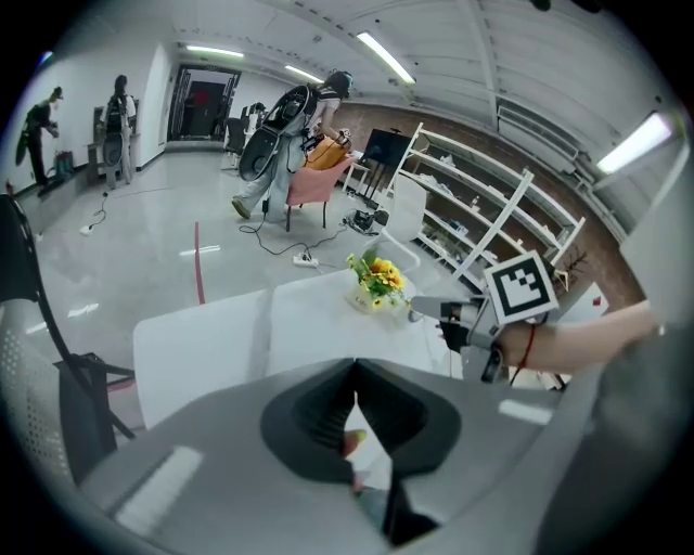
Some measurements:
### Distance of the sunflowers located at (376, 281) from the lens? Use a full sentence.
The sunflowers located at (376, 281) has a depth from the camera of 44.6 cm.

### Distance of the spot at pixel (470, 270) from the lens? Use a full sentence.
The spot at pixel (470, 270) has a depth from the camera of 250.2 cm.

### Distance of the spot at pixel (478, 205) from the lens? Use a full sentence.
The spot at pixel (478, 205) has a depth from the camera of 233.4 cm.

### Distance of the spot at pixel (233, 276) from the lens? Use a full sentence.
The spot at pixel (233, 276) has a depth from the camera of 90.3 cm.

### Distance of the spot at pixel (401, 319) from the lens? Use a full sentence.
The spot at pixel (401, 319) has a depth from the camera of 51.5 cm.

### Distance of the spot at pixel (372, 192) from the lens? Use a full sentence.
The spot at pixel (372, 192) has a depth from the camera of 369.3 cm.

